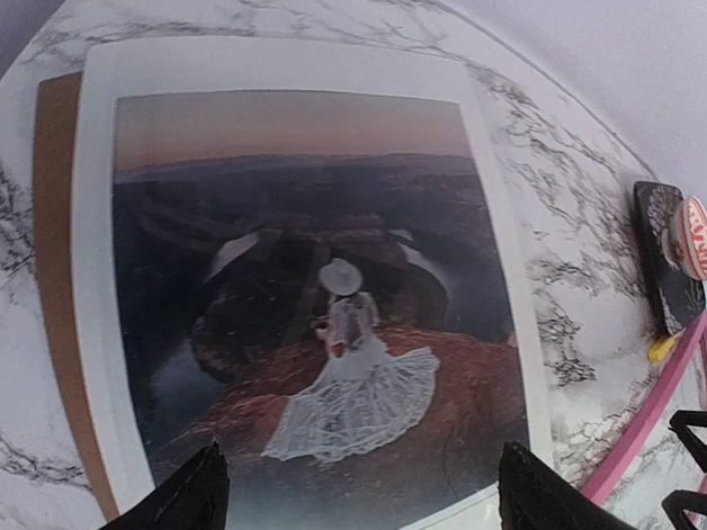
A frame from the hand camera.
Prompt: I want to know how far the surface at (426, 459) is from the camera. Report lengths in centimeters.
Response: 21.8 cm

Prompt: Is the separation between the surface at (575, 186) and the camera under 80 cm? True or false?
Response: true

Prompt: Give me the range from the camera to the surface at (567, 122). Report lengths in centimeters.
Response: 36.2 cm

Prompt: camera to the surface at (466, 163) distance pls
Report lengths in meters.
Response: 0.281 m

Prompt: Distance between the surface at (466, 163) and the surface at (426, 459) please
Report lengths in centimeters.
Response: 21.7 cm

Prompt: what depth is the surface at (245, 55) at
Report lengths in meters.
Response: 0.235 m

